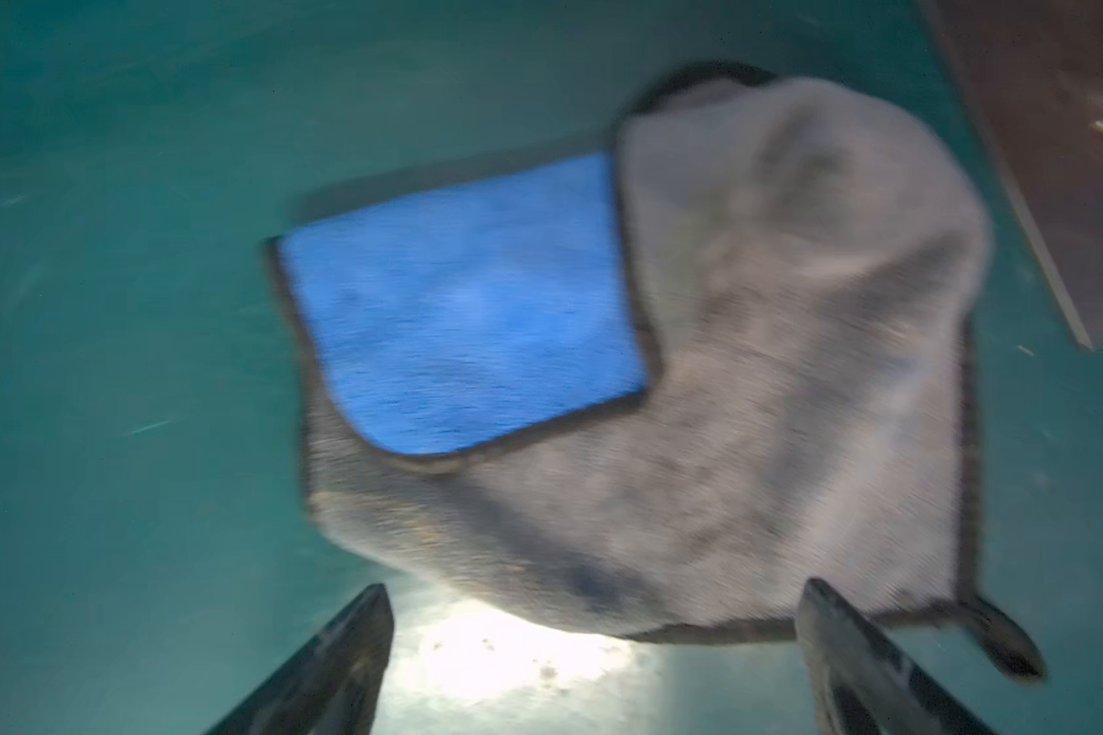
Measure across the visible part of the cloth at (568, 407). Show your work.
Physical span ≈ 28.1 cm
Edges: (302, 440), (969, 359)
Apparent span = √((969 − 302)² + (440 − 359)²) = 672 px
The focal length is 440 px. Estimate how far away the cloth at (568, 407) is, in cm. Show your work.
Distance = focal length × physical span ÷ apparent span = 440 × 28.1 ÷ 672 = 18.4 cm
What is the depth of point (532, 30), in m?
0.171
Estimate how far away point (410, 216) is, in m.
0.174
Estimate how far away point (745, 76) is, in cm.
16.9
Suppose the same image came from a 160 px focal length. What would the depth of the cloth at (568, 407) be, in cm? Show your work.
Distance = focal length × physical span ÷ apparent span = 160 × 28.1 ÷ 672 = 6.7 cm
